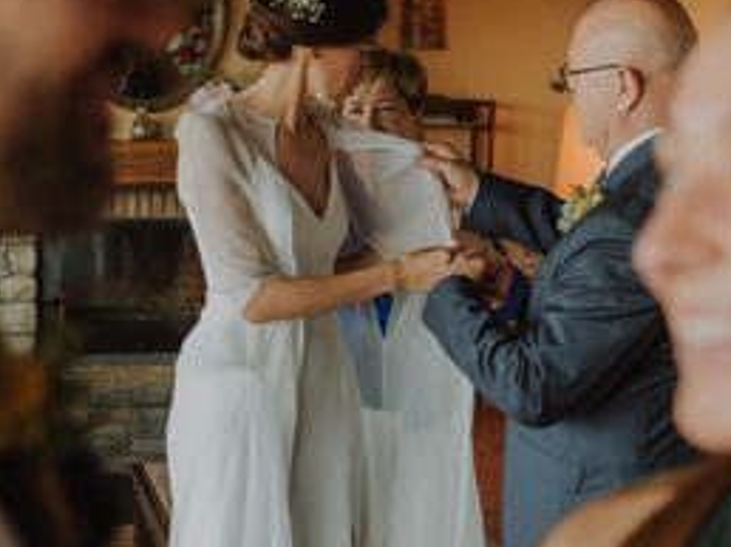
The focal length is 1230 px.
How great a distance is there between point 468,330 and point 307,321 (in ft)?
1.13

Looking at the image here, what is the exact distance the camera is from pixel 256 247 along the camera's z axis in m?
2.42

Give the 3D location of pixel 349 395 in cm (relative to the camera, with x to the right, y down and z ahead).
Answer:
(-3, 25, 254)

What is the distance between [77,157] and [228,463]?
1835 mm

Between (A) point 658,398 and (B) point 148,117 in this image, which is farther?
(B) point 148,117

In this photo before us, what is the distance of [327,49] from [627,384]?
0.86 m

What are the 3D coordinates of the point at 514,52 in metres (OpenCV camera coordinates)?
(0.90, -1.35, 7.60)

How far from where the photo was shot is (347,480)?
8.20ft

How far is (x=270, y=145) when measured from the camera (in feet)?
8.11

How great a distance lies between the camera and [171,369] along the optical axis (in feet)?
19.2

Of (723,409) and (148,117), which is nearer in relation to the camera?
(723,409)

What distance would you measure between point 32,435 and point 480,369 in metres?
1.54

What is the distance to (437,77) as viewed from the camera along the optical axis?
763 centimetres

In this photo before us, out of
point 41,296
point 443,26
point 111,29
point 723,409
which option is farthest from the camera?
point 443,26

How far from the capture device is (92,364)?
5.82 meters

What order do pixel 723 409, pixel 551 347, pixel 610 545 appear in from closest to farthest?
1. pixel 723 409
2. pixel 610 545
3. pixel 551 347

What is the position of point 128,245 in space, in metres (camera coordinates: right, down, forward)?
(-1.21, -0.15, 6.23)

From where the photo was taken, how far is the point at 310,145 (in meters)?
2.57

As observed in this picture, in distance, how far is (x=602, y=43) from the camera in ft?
7.69

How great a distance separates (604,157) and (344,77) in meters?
0.54

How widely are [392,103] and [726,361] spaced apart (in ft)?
7.24

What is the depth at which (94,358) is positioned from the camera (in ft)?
19.3
